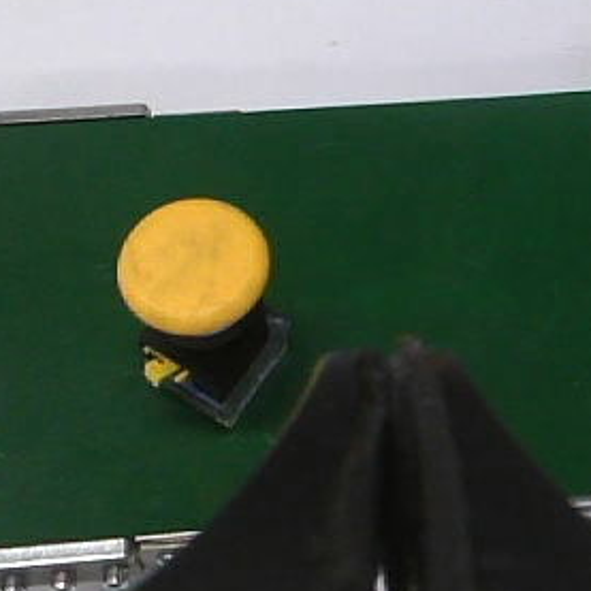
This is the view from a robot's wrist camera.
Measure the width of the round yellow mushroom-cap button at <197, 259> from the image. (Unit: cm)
4.1 cm.
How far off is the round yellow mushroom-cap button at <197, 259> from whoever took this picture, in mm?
286 mm.
